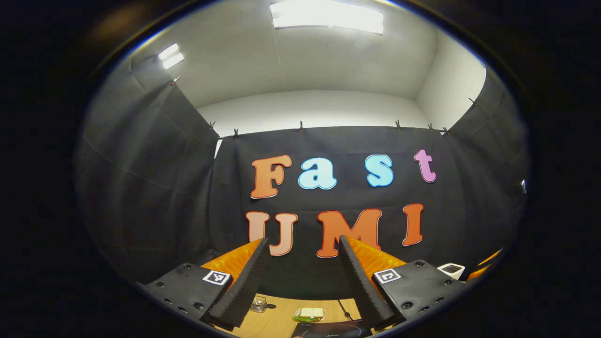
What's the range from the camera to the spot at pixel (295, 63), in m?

1.76

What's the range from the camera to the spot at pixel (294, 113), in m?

2.09

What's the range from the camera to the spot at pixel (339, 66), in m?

1.74

